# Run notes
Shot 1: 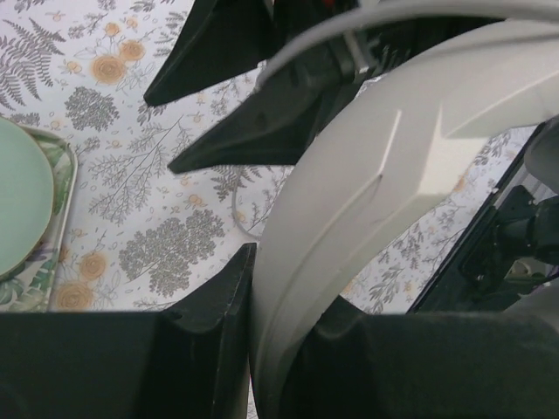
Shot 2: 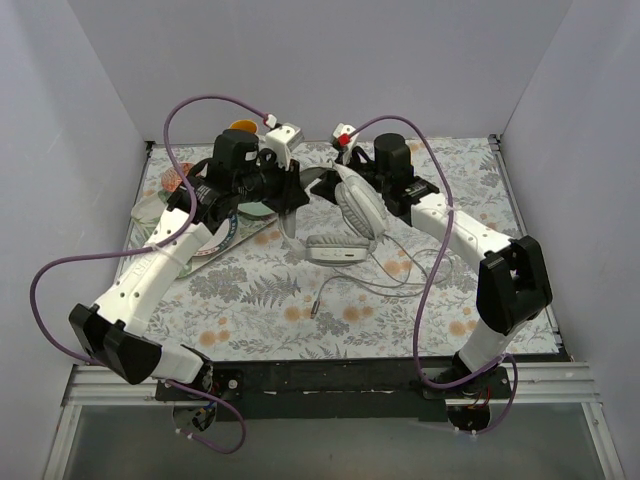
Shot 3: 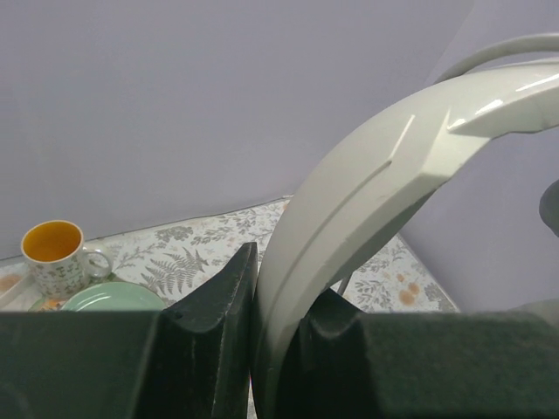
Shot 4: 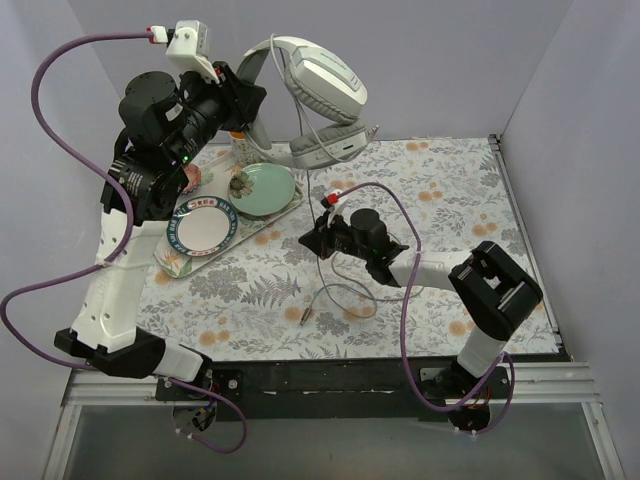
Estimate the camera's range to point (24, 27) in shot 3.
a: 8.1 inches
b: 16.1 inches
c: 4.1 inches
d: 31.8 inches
b: 16.1 inches

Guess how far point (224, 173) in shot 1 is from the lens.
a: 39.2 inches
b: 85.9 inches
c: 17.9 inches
c: 17.9 inches

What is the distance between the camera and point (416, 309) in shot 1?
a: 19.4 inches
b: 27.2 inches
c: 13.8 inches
a: 19.4 inches

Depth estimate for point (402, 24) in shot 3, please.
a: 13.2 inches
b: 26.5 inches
b: 26.5 inches

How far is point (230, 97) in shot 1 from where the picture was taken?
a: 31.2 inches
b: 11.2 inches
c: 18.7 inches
c: 18.7 inches

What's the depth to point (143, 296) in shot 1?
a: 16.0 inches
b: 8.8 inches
a: 16.0 inches

